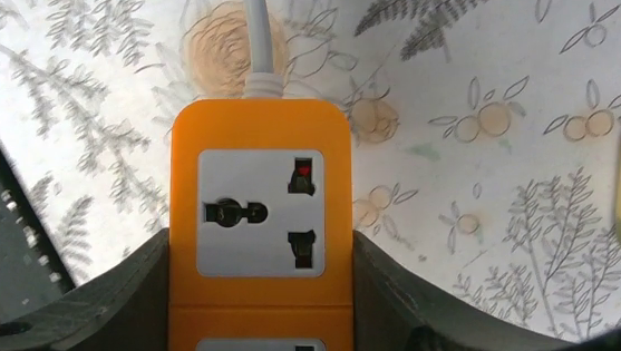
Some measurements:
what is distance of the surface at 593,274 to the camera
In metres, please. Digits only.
0.205
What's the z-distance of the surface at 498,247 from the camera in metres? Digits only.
0.203
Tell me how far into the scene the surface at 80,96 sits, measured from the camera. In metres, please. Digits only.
0.190
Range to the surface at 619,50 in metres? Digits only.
0.175
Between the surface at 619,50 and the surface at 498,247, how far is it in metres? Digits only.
0.083
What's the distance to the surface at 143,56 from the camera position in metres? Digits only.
0.183
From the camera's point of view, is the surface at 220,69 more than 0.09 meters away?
Yes
